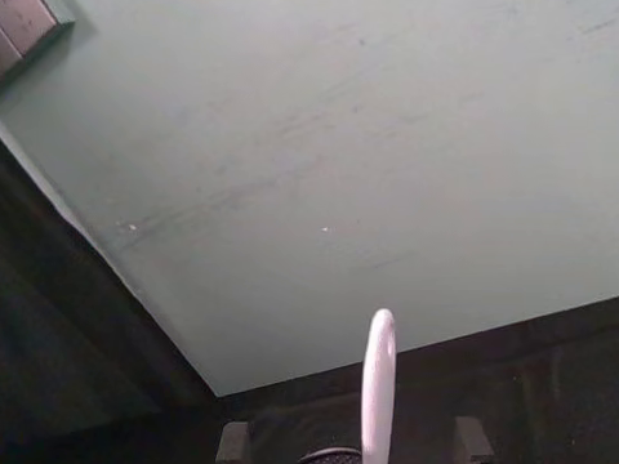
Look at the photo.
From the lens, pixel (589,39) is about 0.578 m away.
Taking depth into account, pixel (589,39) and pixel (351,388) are 0.474 m apart.
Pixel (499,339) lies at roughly 0.418 m from the camera.
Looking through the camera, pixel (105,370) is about 0.940 m away.
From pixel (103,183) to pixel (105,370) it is 0.349 m.
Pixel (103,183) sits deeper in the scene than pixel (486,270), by 0.126 m.
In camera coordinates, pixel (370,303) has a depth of 0.835 m.
